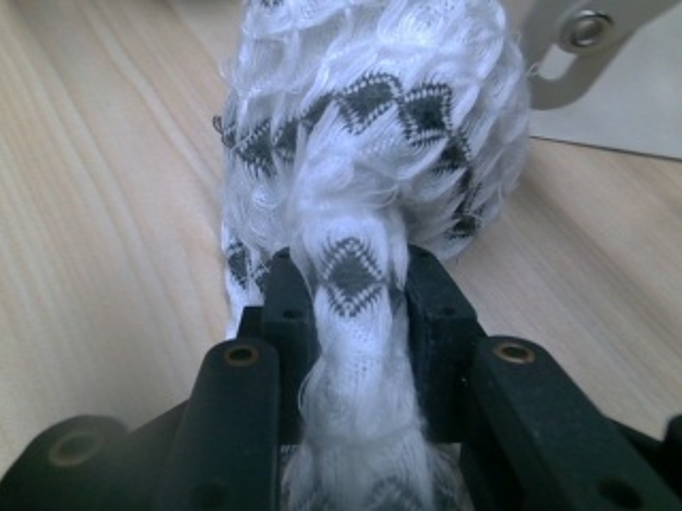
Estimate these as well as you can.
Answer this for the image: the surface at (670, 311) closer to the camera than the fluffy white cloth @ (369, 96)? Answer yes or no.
No
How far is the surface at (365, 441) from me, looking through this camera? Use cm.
Approximately 7 cm
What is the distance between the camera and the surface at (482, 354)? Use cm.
Approximately 7 cm
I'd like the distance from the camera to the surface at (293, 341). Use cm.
Approximately 8 cm
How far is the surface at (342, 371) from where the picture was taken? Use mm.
Approximately 74 mm
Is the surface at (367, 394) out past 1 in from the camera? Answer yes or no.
Yes
